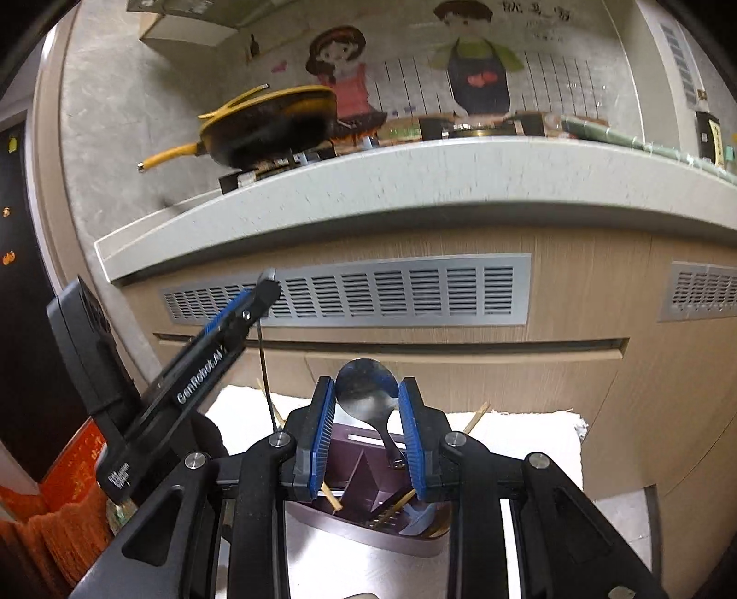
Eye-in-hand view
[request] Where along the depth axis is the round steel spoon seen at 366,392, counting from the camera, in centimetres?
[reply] 13.8 centimetres or so.
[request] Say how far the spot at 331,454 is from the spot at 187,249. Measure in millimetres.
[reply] I'd say 314 millimetres.
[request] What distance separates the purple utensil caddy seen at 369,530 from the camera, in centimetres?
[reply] 17.1 centimetres.
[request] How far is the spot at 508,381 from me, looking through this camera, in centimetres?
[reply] Close to 31.3 centimetres.
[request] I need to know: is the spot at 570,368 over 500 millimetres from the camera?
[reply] No
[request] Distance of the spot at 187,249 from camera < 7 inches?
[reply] No
